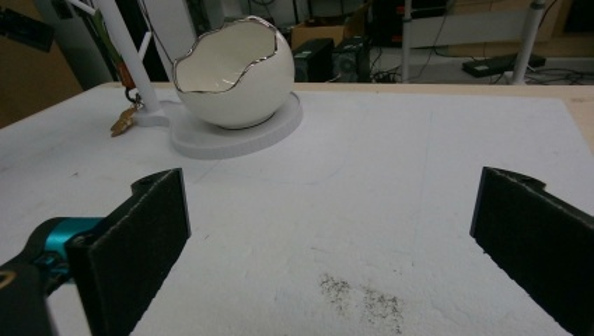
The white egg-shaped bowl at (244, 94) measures 121 mm across.
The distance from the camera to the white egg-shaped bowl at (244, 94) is 298 mm.
